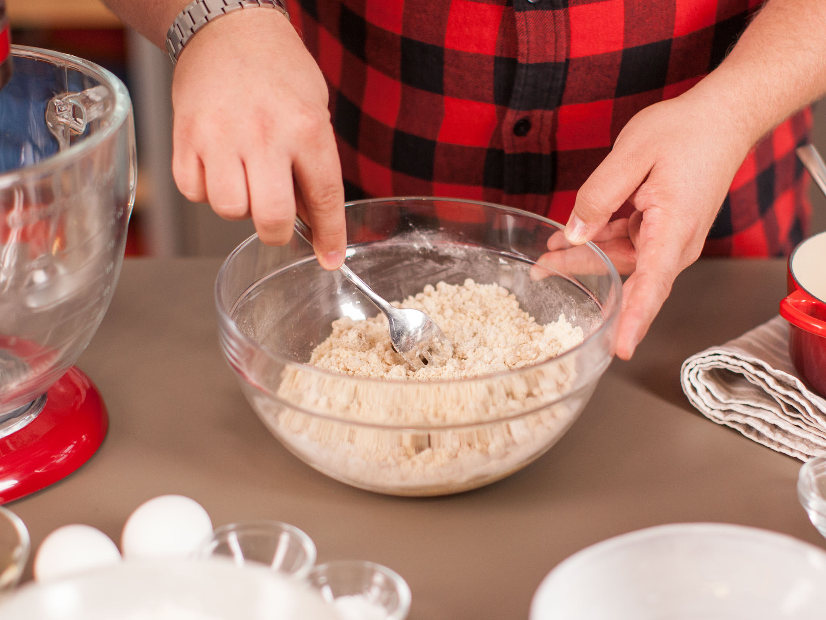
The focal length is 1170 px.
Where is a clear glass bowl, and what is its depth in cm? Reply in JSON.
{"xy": [414, 409], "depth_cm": 64.6}
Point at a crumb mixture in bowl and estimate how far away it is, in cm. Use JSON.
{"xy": [428, 401], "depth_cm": 64.0}
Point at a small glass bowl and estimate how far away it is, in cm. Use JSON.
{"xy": [263, 546], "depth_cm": 63.8}
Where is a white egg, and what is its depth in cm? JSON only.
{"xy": [165, 528], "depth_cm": 64.9}
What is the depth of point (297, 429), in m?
0.684
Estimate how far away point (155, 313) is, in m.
0.911
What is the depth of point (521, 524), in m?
0.699
